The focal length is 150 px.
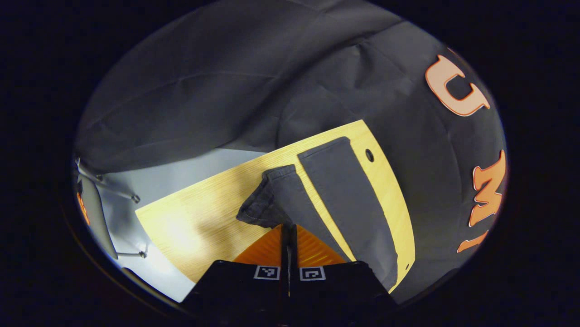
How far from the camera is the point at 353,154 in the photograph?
1.296 feet

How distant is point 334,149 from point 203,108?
1.771 feet

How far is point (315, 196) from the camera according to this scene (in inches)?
11.47

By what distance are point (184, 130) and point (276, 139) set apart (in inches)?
24.65

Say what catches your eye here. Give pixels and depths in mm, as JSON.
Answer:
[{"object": "jeans", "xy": [272, 204], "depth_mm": 236}]

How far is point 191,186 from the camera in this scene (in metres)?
0.188

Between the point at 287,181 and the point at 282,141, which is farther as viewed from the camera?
the point at 282,141

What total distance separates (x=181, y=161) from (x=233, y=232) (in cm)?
96.5

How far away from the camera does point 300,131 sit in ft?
2.616

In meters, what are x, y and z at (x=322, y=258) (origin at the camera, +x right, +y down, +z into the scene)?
(0.022, 0.070, 0.079)

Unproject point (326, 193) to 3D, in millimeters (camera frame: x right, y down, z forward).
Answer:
(79, 65, 307)

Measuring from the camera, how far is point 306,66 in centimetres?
44.9

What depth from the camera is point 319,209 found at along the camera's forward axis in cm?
28.7

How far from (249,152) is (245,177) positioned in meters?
0.945

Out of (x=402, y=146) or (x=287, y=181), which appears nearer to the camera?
(x=287, y=181)

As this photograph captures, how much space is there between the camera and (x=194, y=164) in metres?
0.889

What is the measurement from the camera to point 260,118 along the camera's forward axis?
2.522 ft
